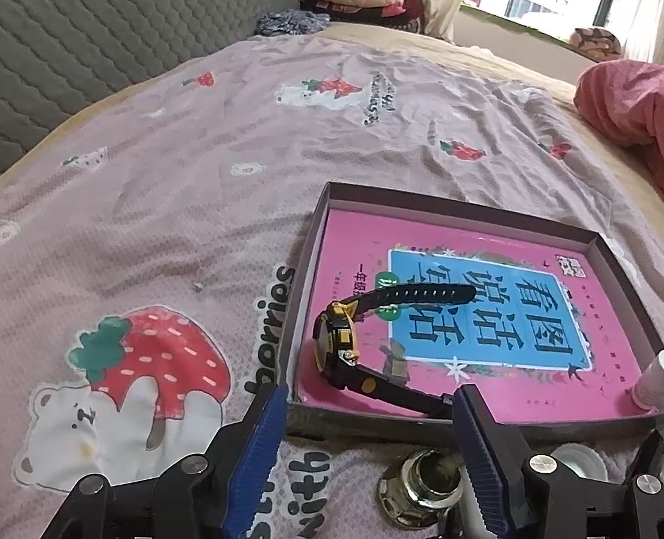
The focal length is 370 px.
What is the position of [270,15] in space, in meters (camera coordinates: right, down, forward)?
(-0.259, -0.963, 1.166)

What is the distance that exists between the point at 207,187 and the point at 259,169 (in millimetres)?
66

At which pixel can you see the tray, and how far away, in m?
(628, 287), 0.276 m

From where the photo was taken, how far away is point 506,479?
6.6 cm

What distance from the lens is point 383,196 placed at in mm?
347

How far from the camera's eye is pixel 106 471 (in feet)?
0.54

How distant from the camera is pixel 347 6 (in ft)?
4.94

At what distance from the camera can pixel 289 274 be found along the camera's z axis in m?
0.29

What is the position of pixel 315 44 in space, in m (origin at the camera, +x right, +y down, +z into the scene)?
(-0.061, -0.610, 0.878)

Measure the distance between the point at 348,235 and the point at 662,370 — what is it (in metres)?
0.28

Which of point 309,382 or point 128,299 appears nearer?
point 309,382

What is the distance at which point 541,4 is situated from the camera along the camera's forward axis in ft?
7.95

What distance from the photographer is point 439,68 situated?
81.4 centimetres

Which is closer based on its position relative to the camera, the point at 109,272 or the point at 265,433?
the point at 265,433

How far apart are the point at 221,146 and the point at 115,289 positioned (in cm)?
23.8

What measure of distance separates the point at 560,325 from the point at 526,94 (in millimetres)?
740

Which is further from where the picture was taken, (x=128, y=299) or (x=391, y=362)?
(x=128, y=299)

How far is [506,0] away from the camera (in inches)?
97.82
